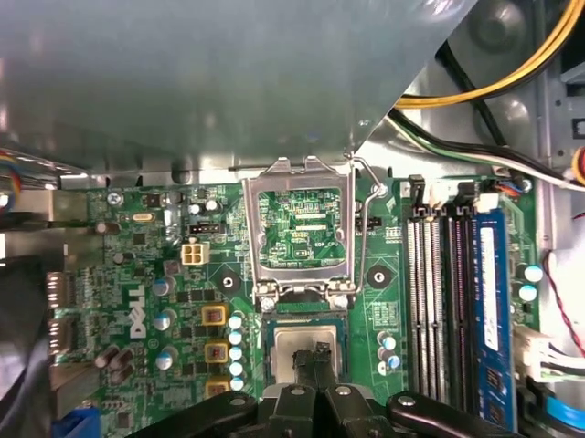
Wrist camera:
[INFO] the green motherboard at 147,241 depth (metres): 0.182
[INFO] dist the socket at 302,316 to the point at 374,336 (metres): 0.038
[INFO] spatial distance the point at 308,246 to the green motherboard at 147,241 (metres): 0.081
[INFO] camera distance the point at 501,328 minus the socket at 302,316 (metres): -0.026
